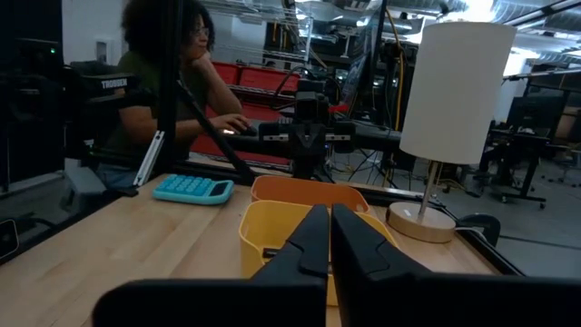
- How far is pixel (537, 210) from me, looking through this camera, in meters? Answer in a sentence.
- The camera is separated from pixel (537, 210) by 3.710 meters.
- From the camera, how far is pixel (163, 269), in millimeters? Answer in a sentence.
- Measured from the camera, pixel (163, 269) is 395 millimeters away.
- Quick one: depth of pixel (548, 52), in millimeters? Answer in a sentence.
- The estimated depth of pixel (548, 52) from the camera is 4738 millimeters.
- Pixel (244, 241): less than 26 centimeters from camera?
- No.
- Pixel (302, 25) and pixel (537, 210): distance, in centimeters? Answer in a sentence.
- Measured point to point, pixel (302, 25) and pixel (537, 210) are 422.8 centimeters apart.
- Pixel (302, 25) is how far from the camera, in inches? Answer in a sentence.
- The distance between the lens and pixel (302, 25) is 188.8 inches.
